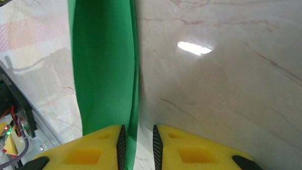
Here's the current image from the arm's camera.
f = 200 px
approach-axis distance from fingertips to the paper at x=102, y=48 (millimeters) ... 20
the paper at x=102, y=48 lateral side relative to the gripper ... left
